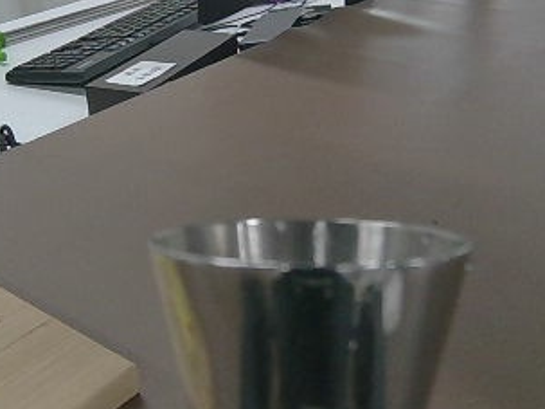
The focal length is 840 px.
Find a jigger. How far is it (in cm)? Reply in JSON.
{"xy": [312, 323], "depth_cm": 10.3}
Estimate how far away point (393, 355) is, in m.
0.106
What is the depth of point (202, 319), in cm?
10.7
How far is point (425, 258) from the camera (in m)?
0.133
